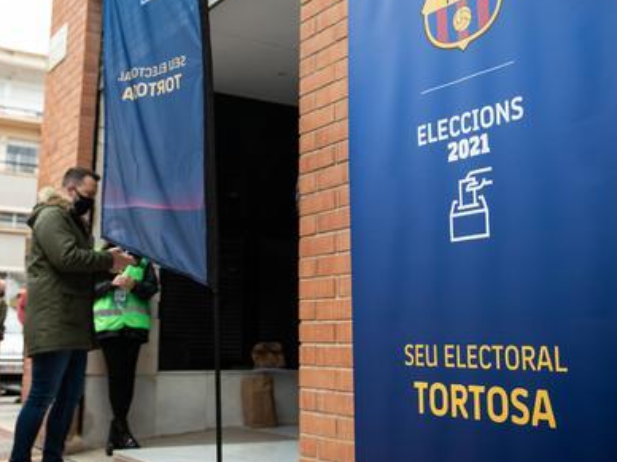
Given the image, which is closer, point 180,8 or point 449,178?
point 449,178

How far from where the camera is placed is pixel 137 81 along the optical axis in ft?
11.9

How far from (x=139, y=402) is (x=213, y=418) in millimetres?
839

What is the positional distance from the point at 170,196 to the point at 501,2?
5.46 feet

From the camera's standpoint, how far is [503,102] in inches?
98.5

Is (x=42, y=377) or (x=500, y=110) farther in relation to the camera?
(x=42, y=377)

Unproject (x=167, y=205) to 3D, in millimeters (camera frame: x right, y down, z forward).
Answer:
(-680, -123, 3300)

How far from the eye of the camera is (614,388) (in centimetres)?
213

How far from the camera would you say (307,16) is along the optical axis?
3.67 meters

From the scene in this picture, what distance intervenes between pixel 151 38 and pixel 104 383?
11.1 ft

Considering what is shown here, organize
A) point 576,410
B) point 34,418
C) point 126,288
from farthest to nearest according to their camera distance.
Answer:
point 126,288, point 34,418, point 576,410

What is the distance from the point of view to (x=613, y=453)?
212 centimetres

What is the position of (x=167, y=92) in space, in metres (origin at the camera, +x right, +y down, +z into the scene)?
(-0.69, -0.68, 3.35)

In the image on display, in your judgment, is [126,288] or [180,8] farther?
[126,288]

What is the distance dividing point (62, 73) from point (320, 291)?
4.47 m

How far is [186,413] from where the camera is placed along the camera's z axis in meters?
6.37

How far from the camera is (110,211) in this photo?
369cm

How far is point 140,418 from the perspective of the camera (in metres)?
6.05

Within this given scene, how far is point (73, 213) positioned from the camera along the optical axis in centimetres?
463

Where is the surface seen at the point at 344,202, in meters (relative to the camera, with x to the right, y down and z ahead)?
(0.16, -0.13, 3.25)

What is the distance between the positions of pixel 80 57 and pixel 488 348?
5064 millimetres

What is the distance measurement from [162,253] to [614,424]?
2004mm

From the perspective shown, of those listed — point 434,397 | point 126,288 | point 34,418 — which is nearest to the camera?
point 434,397
